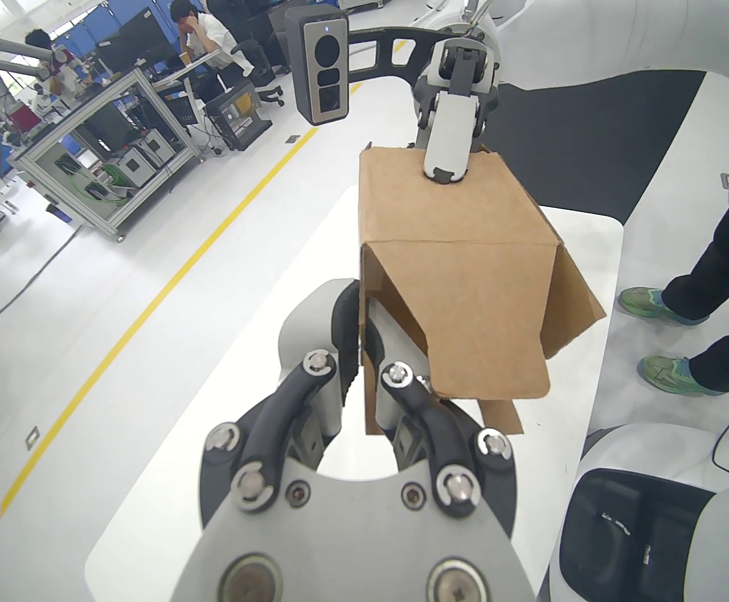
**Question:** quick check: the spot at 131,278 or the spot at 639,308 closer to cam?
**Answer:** spot at 639,308

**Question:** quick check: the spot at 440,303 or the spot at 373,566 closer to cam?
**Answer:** spot at 373,566

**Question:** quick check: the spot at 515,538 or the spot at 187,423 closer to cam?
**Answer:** spot at 515,538

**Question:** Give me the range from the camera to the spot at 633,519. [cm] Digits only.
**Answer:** 53.0

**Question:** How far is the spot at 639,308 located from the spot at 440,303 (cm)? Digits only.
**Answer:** 129.5

